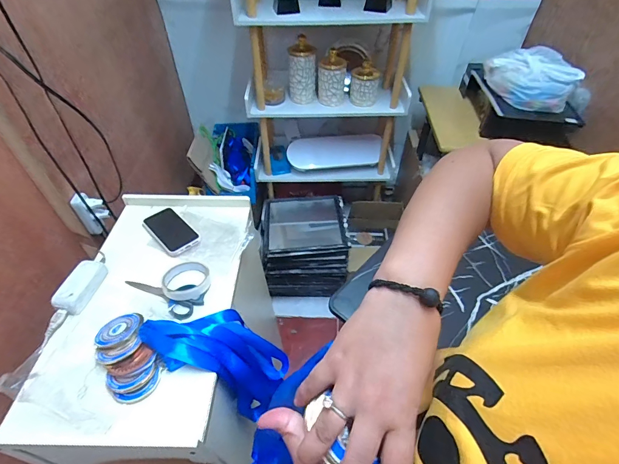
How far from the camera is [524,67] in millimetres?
1222

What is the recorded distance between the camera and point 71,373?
548 millimetres

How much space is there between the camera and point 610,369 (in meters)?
0.191

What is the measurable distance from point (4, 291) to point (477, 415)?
870 mm

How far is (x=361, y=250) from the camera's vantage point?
1625mm

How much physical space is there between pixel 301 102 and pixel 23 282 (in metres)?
1.051

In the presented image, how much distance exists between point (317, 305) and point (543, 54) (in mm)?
1323

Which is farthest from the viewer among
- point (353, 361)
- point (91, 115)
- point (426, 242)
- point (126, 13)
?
point (126, 13)

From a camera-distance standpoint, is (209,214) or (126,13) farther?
(126,13)

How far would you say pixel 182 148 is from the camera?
1577mm

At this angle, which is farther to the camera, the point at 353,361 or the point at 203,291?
the point at 203,291

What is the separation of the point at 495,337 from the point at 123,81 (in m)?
1.253

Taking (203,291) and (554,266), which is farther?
(203,291)

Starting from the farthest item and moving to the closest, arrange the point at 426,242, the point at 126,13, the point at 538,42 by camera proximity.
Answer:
the point at 538,42 > the point at 126,13 > the point at 426,242

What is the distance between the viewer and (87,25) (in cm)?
91.0

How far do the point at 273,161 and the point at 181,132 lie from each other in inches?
17.21

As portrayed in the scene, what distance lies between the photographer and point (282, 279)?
1516 millimetres

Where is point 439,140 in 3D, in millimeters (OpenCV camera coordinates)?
(465, -327, 1247)

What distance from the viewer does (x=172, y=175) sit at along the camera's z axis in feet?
4.835

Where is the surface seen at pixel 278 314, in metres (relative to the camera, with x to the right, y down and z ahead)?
(-0.139, 0.369, 1.560)

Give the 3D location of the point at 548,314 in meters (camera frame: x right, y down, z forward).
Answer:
(0.167, 0.058, 0.244)

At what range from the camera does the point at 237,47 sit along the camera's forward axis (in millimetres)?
1461

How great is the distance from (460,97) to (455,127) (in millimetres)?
272
